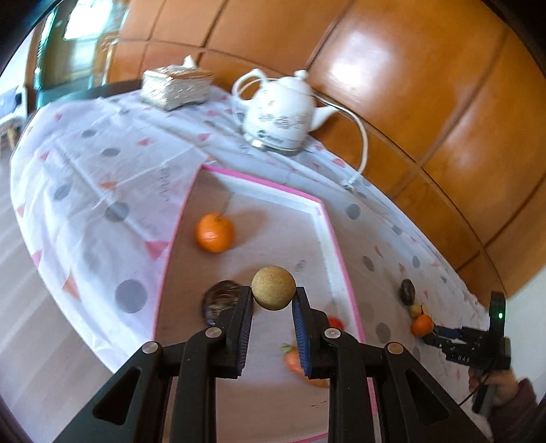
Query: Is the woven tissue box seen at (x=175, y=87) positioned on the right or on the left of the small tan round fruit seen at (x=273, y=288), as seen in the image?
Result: Left
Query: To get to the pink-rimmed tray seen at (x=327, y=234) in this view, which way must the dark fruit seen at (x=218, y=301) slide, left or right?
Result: Right
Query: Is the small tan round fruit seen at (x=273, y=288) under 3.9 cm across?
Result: Yes
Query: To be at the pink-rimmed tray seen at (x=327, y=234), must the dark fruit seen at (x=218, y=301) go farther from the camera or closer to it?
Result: Farther
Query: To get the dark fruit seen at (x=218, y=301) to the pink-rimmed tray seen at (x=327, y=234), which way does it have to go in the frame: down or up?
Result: Up
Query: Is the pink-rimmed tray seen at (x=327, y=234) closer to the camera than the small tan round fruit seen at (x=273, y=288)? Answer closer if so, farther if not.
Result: Farther
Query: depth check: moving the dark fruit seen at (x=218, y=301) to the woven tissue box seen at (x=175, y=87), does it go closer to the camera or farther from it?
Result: Farther
